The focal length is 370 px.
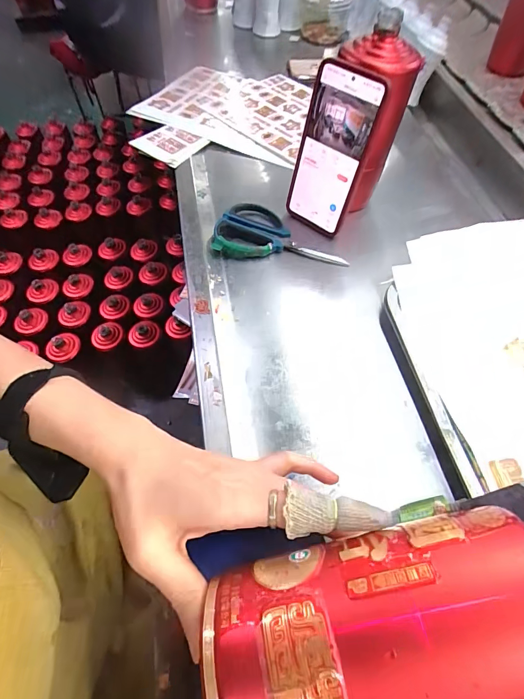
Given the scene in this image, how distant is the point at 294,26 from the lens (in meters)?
0.867

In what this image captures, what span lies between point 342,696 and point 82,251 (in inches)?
43.14

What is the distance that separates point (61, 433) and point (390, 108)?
42.7cm

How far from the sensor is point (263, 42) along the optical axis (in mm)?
864

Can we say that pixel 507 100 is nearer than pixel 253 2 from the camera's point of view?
Yes

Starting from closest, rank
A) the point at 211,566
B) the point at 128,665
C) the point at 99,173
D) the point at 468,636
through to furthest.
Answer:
the point at 468,636, the point at 211,566, the point at 128,665, the point at 99,173

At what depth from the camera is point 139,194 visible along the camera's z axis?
115.3 cm

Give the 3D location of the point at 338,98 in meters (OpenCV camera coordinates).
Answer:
(0.080, -0.264, 0.394)

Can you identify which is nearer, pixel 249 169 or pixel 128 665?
pixel 128 665

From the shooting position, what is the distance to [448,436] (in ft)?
1.070

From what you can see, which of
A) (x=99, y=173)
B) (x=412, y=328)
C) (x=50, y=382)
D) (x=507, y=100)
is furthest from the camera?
(x=99, y=173)

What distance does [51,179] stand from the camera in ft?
4.078

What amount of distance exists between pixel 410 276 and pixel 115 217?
3.300 feet

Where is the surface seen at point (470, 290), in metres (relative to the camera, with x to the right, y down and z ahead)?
(0.238, -0.067, 0.427)

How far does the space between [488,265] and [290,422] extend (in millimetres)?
304

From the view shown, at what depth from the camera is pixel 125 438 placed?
0.252 metres

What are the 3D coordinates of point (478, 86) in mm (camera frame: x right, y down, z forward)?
(376, -458, 651)

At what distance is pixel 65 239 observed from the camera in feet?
3.675

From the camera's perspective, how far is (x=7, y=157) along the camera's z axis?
4.281ft

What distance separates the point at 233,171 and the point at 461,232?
334 millimetres

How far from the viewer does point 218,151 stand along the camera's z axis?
569mm

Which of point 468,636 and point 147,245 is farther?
point 147,245

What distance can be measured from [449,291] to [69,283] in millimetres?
894
